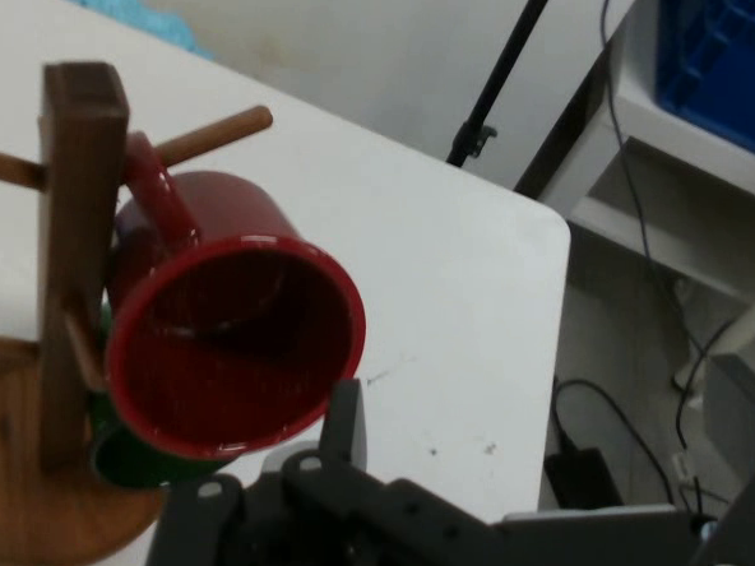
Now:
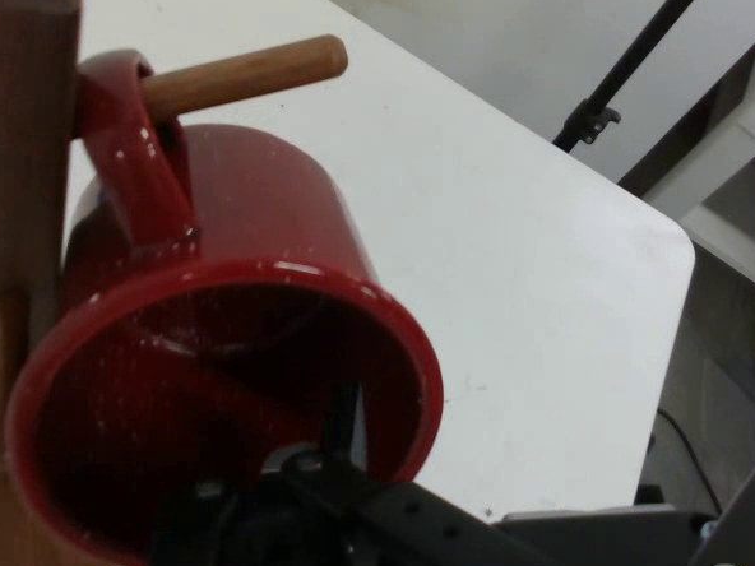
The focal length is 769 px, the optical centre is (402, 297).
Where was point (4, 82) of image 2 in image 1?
[85, 158]
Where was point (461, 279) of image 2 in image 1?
[382, 278]
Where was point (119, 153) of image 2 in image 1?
[148, 189]
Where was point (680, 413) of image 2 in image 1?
[604, 381]
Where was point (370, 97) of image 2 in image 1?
[285, 144]
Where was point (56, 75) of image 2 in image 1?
[114, 151]
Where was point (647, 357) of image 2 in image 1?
[541, 317]
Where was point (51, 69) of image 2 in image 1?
[112, 148]
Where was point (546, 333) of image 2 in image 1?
[457, 309]
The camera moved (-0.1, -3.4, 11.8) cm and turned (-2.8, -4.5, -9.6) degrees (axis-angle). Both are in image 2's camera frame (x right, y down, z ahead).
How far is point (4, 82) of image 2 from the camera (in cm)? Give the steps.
Same point in image 1: (85, 158)
Lens distortion: small
Corrected for the turn = (85, 158) rotated by (2.8, 4.5, 9.6) degrees = (180, 78)
Disparity in x = 180 - 4 = 176 px
Pixels from centre = 180 - 402 = -222 px
Depth = (focal length × move right - pixels from centre × move ahead) / disparity = (769 × (-0.1) - (-222) × 11.8) / 176 = (-76.9 - (-2619.6)) / 176 = 2542.7 / 176 = 14.4 cm
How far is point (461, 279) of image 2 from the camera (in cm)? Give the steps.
Same point in image 1: (382, 278)
Lens distortion: small
Corrected for the turn = (382, 278) rotated by (2.8, 4.5, 9.6) degrees = (449, 242)
Disparity in y = 242 - 279 = -37 px
Pixels from centre = 242 - 297 = -55 px
Depth = (focal length × move down - pixels from centre × move ahead) / disparity = (769 × (-3.4) - (-55) × 11.8) / (-37) = (-2614.6 - (-649)) / (-37) = -1965.6 / (-37) = 53.1 cm
